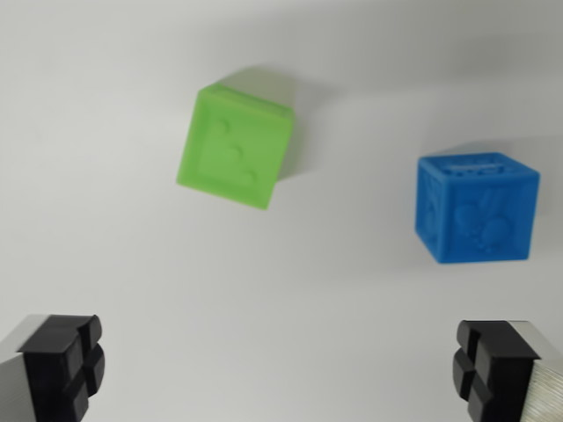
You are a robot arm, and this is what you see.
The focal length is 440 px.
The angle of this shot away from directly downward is 19 degrees.
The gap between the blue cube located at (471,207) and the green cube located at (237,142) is 3.6 inches.
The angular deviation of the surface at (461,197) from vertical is 88 degrees.
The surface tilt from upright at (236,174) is 88 degrees.
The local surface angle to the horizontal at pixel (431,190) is 88 degrees.
